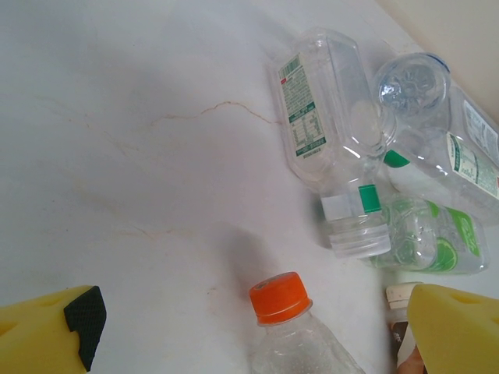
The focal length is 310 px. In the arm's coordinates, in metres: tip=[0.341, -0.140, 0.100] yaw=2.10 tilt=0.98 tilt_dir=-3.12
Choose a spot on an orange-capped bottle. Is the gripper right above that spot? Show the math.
Orange-capped bottle: at (279, 300)
Where the gripper would land: (160, 302)
Gap right in the picture: about 0.050 m
Gap up in the picture: about 0.000 m
Picture right, in the arm's axes = (cos(yaw), sin(yaw)) = (cos(2.10), sin(2.10)) = (-0.505, 0.863)
Picture up, in the arm's axes = (-sin(yaw), cos(yaw)) = (-0.863, -0.505)
Move = gap right * picture right + gap up * picture up = 0.050 * (-0.505, 0.863) + 0.000 * (-0.863, -0.505) = (-0.025, 0.043) m
New position = tip + move = (0.341, -0.140) + (-0.025, 0.043) = (0.316, -0.097) m
Length of the move = sqrt((-0.025)^2 + 0.043^2) = 0.050 m
Lined up (within 0.02 m)? 0.050 >= 0.02, so no
